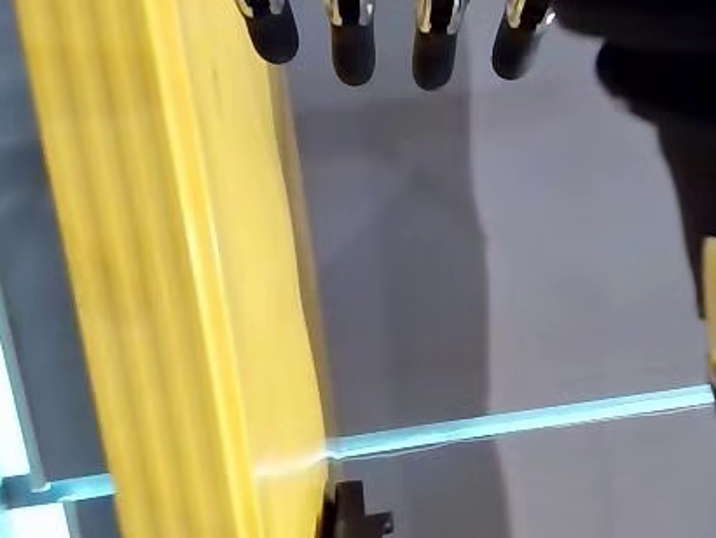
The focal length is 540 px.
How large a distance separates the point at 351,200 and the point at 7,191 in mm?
496

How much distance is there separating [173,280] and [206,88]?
0.06 metres

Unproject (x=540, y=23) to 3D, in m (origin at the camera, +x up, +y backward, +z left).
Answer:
(0.077, -0.167, -0.057)

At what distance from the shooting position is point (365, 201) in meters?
0.83

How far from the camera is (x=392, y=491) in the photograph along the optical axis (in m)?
0.92

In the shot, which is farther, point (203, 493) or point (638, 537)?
point (638, 537)

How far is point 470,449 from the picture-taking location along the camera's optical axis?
917 millimetres

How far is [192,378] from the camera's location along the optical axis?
0.18 metres

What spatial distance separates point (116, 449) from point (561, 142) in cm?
80.2

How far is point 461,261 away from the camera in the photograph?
85.8cm

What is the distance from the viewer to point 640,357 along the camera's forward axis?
902 millimetres

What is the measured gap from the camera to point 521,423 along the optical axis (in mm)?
916

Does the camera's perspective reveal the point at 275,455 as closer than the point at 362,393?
Yes

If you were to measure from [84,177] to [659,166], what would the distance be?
893 mm

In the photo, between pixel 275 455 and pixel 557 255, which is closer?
pixel 275 455

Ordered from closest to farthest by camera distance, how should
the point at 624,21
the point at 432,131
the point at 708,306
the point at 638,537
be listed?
the point at 624,21 → the point at 708,306 → the point at 432,131 → the point at 638,537

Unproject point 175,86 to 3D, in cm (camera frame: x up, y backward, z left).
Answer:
(5.5, -16.4, 5.4)

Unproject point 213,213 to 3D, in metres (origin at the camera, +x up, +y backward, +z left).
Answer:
(0.017, -0.169, 0.044)

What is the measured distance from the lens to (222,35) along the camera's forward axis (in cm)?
20.6

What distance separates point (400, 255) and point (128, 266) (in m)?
0.69

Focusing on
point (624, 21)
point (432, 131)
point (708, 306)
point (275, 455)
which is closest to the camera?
point (624, 21)

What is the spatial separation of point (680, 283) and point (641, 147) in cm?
23.6

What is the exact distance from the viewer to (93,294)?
0.17 meters
